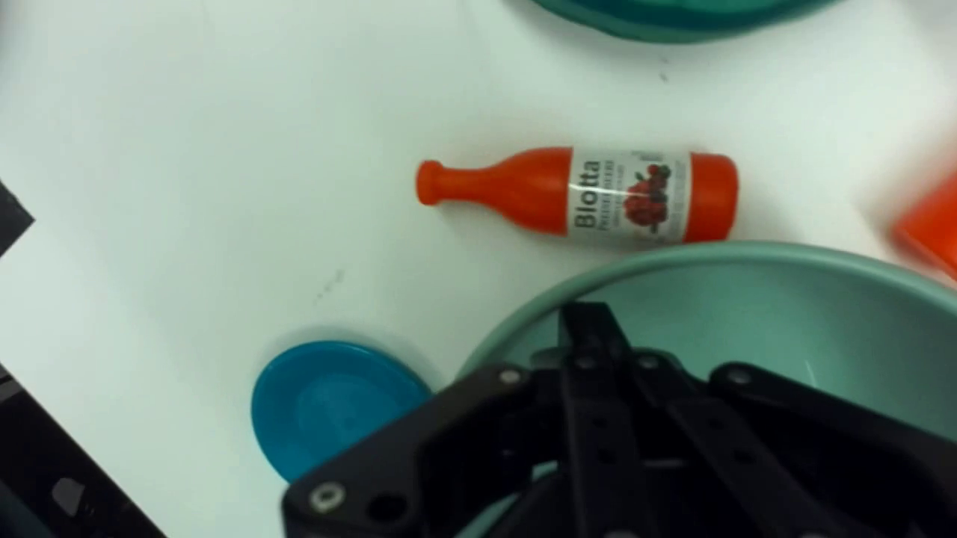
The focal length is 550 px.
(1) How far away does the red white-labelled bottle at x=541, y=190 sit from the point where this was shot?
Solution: approximately 19.0 cm
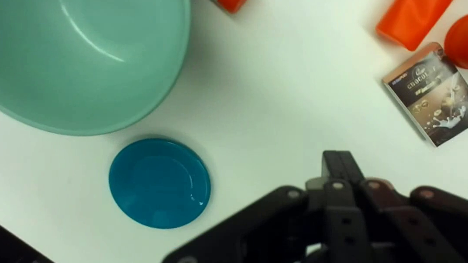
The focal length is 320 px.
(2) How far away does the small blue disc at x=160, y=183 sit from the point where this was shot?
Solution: approximately 32.4 cm
